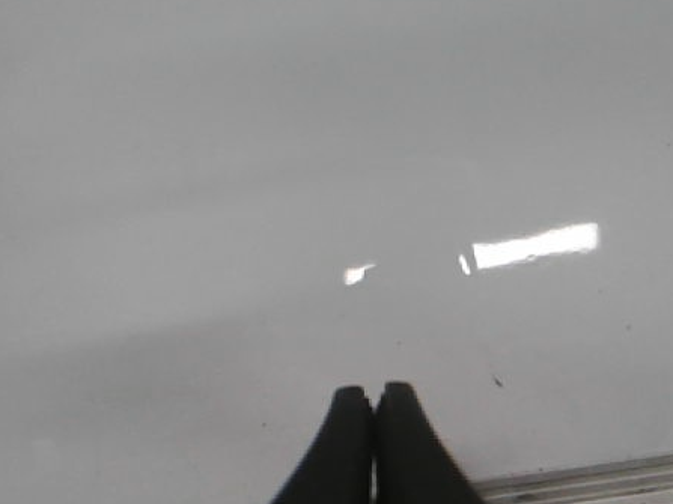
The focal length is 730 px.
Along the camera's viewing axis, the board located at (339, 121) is 19.7 cm out.
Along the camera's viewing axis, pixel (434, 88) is 19.3 cm out.
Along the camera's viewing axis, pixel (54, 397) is 21.3 cm out.
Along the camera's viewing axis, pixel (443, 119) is 19.4 cm out.
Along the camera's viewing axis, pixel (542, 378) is 19.7 cm out.
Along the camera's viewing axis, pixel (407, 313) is 20.1 cm out.
